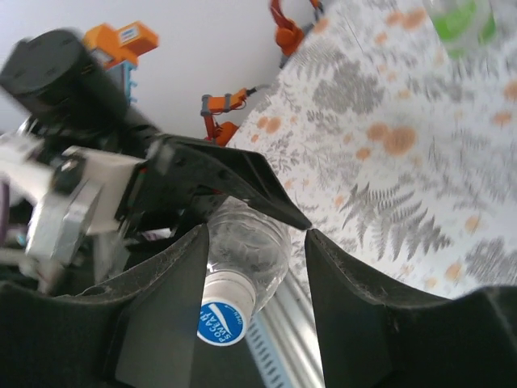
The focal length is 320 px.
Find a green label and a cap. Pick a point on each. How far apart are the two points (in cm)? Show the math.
Green label: pixel (451, 24), depth ≈ 37.0 cm
Cap: pixel (229, 294), depth ≈ 15.5 cm
Gap in the image plane ≈ 34.4 cm
Depth gap = 37.0 − 15.5 = 21.5 cm
Distance = √(gap in the image plane² + depth gap²) = √(34.4² + 21.5²) = 40.6 cm
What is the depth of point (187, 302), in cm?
10.3
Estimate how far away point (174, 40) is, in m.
0.655
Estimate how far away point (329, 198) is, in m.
0.505
